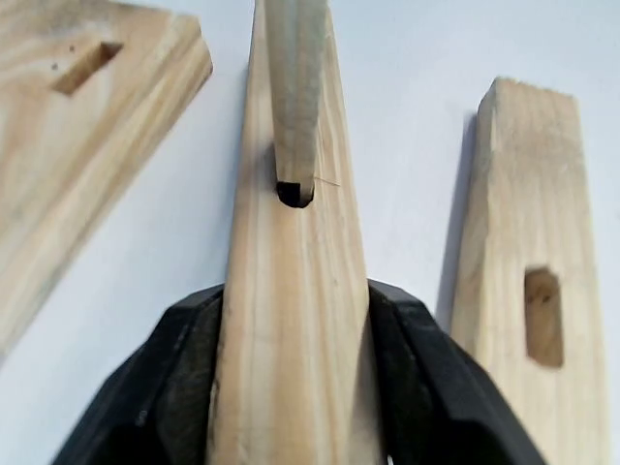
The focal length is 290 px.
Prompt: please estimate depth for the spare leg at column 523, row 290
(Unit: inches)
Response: Depth: 4.1 inches.

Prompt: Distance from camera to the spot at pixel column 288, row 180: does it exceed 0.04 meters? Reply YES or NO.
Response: YES

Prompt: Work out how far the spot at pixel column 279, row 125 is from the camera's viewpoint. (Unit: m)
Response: It's 0.068 meters away.

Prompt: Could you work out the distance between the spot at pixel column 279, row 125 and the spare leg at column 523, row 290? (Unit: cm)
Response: Looks like 9.9 centimeters.

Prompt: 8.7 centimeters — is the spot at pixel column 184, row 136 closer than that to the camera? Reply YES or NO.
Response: NO

